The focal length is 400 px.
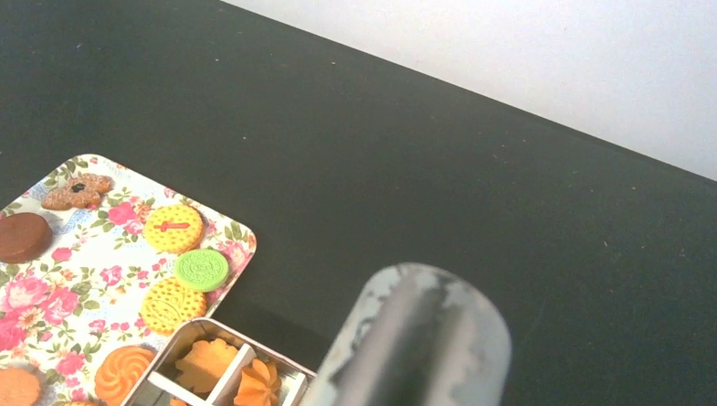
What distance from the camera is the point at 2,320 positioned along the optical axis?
0.30 meters

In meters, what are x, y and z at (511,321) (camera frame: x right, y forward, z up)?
(0.140, 0.357, -0.108)

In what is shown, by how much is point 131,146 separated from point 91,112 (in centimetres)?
7.4

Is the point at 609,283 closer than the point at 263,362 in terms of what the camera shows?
No

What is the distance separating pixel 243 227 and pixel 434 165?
8.88 inches

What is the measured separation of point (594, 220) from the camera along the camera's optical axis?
1.445ft

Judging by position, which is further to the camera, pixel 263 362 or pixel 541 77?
pixel 541 77

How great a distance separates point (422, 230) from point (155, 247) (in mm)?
249

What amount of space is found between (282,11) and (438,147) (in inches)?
13.21

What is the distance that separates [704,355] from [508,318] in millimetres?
190

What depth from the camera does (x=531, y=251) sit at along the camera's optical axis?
1.330 ft

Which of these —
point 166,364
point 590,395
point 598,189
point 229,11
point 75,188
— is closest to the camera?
point 166,364

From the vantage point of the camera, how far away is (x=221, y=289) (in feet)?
1.09

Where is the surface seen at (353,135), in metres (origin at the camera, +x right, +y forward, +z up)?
(-0.006, 0.473, 0.080)

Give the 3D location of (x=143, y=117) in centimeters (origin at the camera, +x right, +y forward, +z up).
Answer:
(-24.3, 45.0, 9.7)

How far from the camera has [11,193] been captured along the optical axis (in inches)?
14.70

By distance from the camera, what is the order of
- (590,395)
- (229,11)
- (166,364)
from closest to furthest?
(166,364) → (590,395) → (229,11)

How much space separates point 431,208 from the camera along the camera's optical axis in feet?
1.39

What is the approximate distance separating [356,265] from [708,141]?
0.49 meters

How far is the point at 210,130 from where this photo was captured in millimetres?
451

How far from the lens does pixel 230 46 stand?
0.55 m

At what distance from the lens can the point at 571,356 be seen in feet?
1.13

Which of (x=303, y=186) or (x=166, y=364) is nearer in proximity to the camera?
(x=166, y=364)
